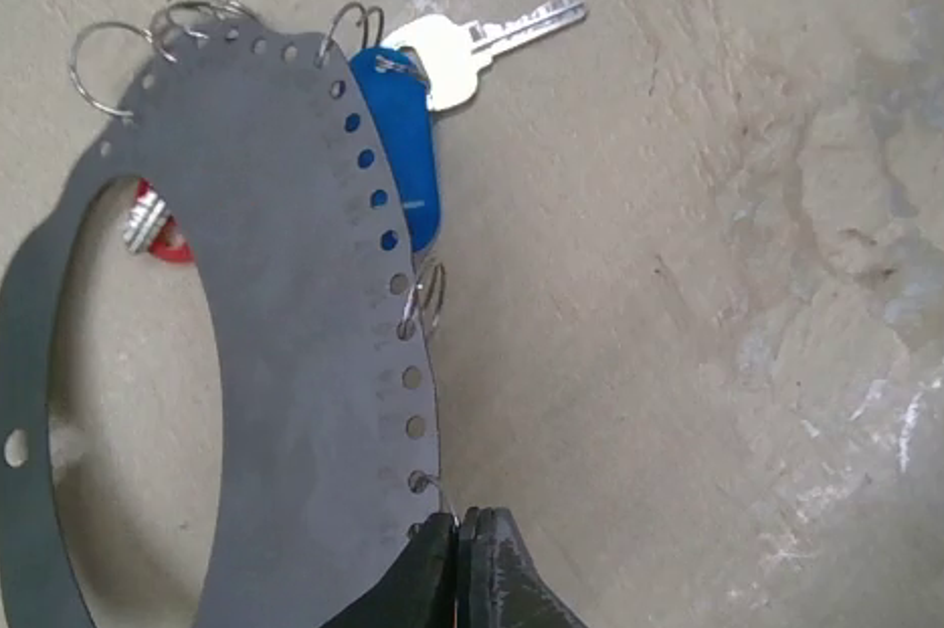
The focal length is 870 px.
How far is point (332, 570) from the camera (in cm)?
16.0
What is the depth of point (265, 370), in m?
0.175
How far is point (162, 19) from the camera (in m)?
0.219
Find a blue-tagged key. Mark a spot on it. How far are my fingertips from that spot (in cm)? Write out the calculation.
Where the fingertips would meet: at (471, 522), depth ~ 14.8 cm
Blue-tagged key: at (383, 69), depth ~ 20.0 cm
Ahead = object depth - fingertip depth = 20.0 - 14.8 = 5.2 cm
Right of the fingertips ~ -2.3 cm
Down from the fingertips ~ -9.6 cm
Straight-line distance = sqrt(ahead**2 + right**2 + down**2) = sqrt(5.2**2 + (-2.3)**2 + (-9.6)**2) = 11.2 cm
